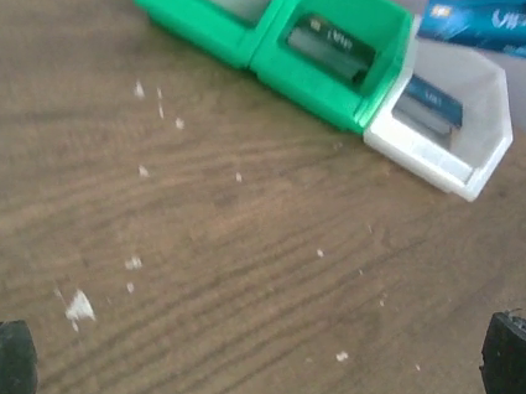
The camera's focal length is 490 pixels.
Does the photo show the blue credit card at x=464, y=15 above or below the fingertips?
above

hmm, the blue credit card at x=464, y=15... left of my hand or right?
right

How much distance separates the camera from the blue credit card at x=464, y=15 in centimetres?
31.5 cm

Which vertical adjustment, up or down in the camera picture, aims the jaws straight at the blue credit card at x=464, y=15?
up

